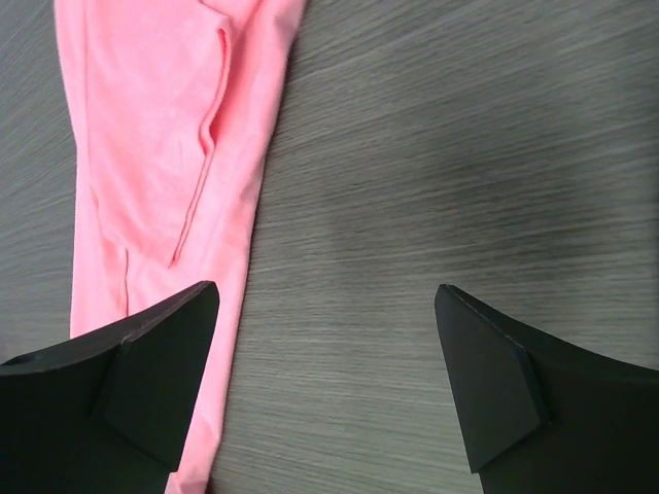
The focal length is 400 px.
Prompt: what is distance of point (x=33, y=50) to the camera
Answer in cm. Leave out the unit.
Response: 38.3

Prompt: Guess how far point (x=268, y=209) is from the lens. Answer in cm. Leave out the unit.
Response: 23.6

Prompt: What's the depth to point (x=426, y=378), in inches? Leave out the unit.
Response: 7.6

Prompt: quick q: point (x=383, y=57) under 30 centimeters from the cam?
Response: yes

